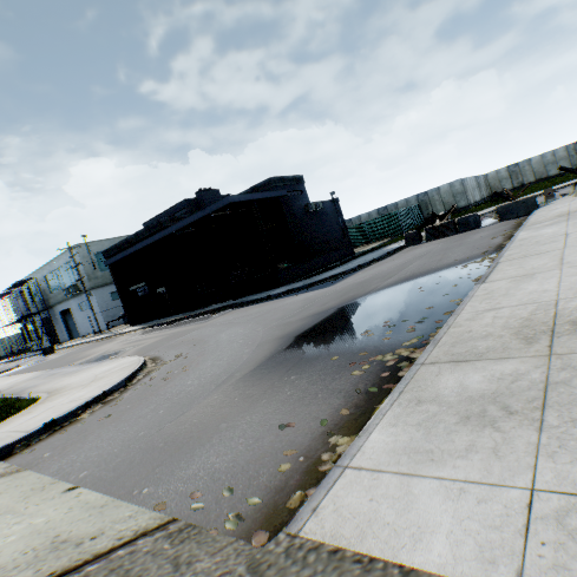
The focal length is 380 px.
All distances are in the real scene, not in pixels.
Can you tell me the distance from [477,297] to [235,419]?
452cm

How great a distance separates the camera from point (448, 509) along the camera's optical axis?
236 centimetres

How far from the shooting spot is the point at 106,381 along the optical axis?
35.9 ft

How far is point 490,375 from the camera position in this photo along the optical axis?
374 cm

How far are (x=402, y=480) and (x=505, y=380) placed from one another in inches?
61.6

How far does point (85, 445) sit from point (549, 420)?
6862 millimetres

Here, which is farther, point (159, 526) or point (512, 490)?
point (159, 526)

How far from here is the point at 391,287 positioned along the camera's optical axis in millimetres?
11497

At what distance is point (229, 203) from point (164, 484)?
18658 millimetres

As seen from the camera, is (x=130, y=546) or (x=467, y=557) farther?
(x=130, y=546)

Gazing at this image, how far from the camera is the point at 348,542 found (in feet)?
7.87

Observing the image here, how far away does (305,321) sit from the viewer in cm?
1082

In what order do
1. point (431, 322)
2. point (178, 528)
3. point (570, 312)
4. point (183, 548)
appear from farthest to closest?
point (431, 322) > point (570, 312) > point (178, 528) > point (183, 548)

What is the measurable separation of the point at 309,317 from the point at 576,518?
9.16m

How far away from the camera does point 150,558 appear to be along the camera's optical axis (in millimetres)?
3007

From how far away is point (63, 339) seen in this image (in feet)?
168

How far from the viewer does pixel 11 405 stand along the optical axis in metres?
12.6

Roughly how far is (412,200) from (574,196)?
23963 millimetres

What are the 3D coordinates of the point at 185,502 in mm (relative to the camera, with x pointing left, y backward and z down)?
(1001, -3889, 2091)

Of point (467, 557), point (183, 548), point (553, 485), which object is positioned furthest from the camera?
point (183, 548)

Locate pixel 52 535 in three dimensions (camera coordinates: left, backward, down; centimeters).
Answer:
(217, -373, 227)

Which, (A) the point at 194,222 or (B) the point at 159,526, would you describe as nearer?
(B) the point at 159,526

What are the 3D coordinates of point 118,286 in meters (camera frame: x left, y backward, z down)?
(14.99, -34.20, -0.29)
